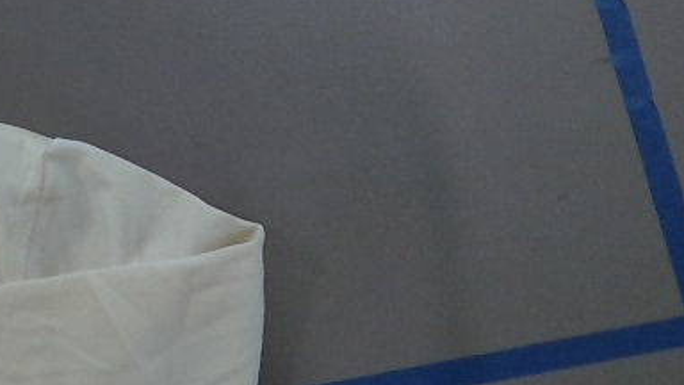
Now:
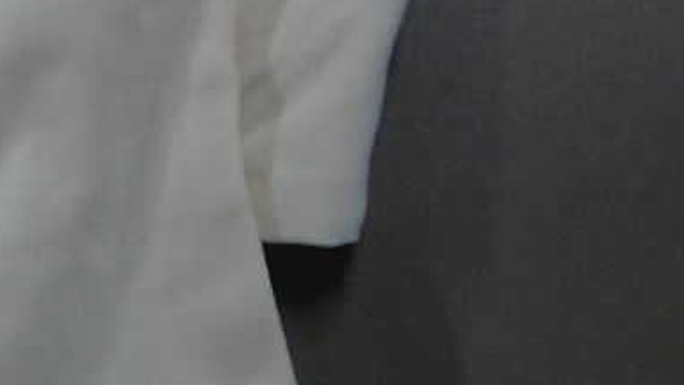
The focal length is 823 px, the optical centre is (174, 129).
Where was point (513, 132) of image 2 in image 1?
out of view
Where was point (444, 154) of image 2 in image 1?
out of view
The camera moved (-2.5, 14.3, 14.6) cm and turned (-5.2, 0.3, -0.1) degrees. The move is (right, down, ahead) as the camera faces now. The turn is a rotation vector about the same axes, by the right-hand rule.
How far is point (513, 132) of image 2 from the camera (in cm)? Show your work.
Match in image 1: out of view, so can't triangulate
Estimated depth: about 15.1 cm
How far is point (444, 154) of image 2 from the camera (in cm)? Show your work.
Match in image 1: out of view, so can't triangulate
Estimated depth: about 15.3 cm
